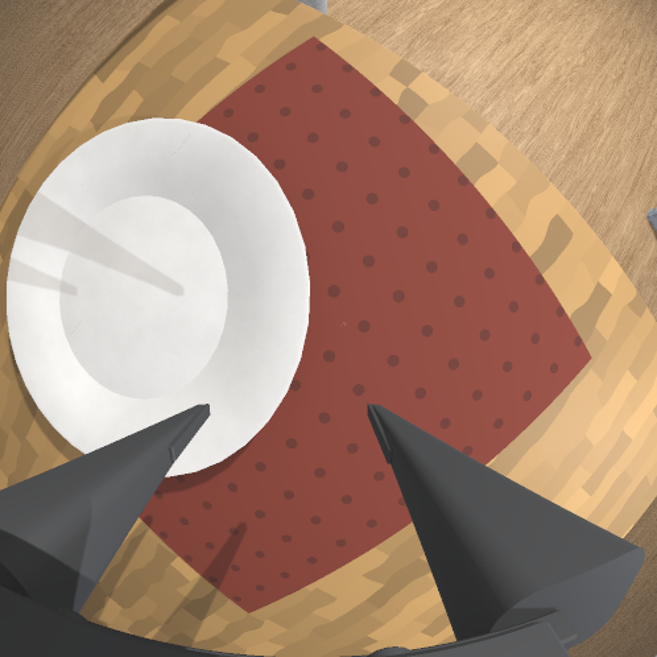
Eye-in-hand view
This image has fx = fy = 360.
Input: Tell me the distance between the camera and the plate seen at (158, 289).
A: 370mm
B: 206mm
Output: B
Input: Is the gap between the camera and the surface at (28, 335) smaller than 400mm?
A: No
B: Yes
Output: B
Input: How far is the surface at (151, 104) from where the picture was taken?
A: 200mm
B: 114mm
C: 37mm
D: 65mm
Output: A
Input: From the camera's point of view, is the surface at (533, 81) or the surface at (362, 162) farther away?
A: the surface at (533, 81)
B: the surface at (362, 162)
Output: A
